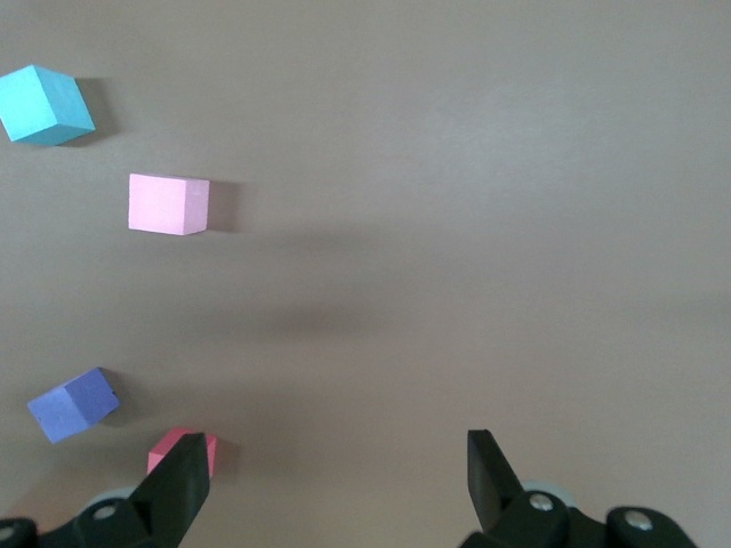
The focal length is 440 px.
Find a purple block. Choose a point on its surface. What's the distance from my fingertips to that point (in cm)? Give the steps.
Where the fingertips would meet: pixel (339, 436), depth ~ 16.4 cm
Purple block: pixel (77, 404), depth ~ 52.5 cm
Ahead = object depth - fingertip depth = 52.5 - 16.4 = 36.1 cm
Right of the fingertips ~ -33.8 cm
Down from the fingertips ~ 9.5 cm
Distance = sqrt(ahead**2 + right**2 + down**2) = sqrt(36.1**2 + (-33.8)**2 + 9.5**2) = 50.4 cm
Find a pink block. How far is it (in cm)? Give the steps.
Location: (166, 204)
Edges: (130, 202), (207, 208)
Size in the image = sqrt((207 - 130)**2 + (208 - 202)**2) = 77 px
Real size ~ 8.0 cm
Depth = focal length * real size / size in the image = 440 * 8.0 / 77 = 45.7 cm
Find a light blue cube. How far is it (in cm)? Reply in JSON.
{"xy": [43, 111], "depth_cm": 44.9}
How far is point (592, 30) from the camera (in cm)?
44.9
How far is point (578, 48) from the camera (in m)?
0.453
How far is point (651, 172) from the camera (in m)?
0.470
